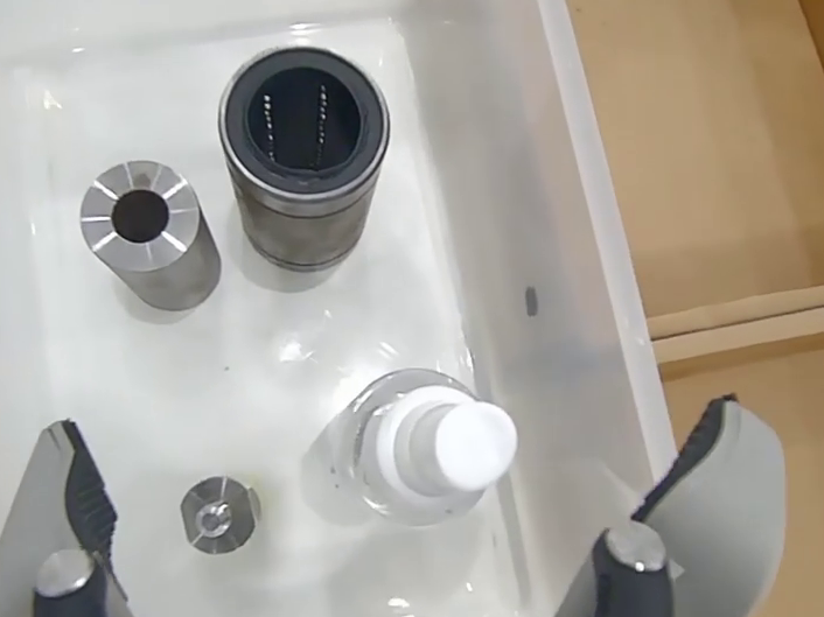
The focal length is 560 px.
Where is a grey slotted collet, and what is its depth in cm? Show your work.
Position in the image: (148, 235)
Opposite edges: (115, 273), (195, 193)
Apparent size = √((195 − 115)² + (273 − 193)²) = 113 px
Physical size ≈ 3.6 cm
Distance = focal length × physical size ÷ apparent size = 560 × 3.6 ÷ 113 = 17.8 cm
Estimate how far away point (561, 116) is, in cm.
15.1
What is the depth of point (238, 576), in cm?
22.0
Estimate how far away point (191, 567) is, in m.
0.219
